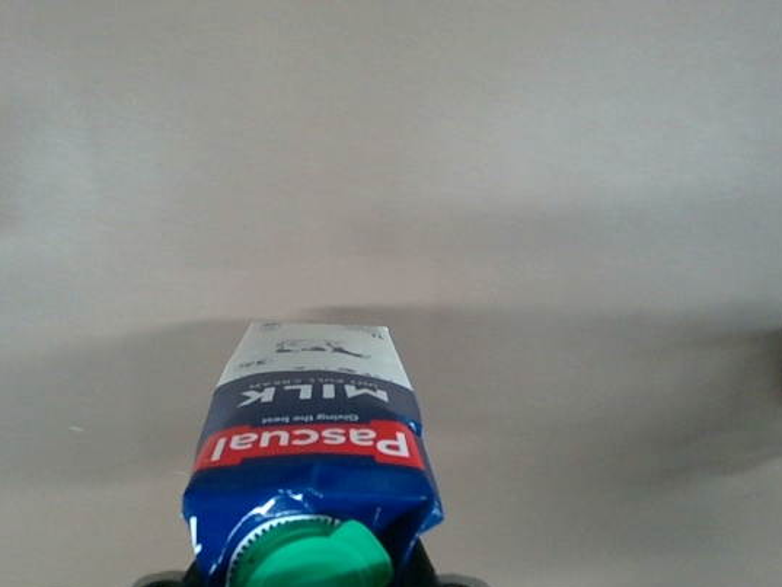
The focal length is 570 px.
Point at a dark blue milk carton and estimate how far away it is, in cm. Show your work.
Location: (310, 498)
Edges: (184, 511), (440, 511)
Size in the image = 440 - 184 = 256 px
Physical size ≈ 5.8 cm
Distance = focal length × physical size / size in the image = 570 × 5.8 / 256 = 12.9 cm
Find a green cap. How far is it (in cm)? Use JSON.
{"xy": [305, 586], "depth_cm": 11.7}
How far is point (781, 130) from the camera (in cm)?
37.4
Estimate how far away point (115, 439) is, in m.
0.386
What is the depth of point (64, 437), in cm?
38.3
